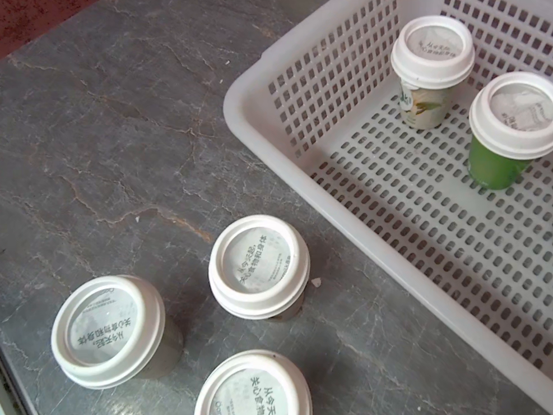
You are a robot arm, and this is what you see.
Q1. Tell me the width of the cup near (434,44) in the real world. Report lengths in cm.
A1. about 6.4 centimeters

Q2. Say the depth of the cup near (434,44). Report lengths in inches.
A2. about 13.3 inches

